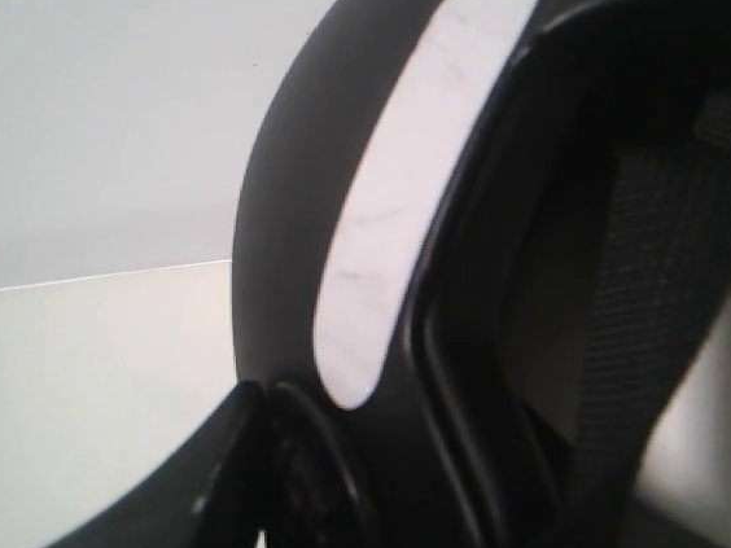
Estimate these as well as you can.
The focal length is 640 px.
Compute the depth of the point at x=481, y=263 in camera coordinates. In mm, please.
80 millimetres
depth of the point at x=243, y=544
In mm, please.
89 millimetres
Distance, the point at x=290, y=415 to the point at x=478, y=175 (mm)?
47 millimetres
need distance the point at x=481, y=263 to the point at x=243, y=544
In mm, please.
50 millimetres
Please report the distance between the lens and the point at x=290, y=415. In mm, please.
97 millimetres
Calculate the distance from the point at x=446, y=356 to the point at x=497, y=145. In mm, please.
26 millimetres
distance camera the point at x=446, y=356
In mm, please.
79 millimetres
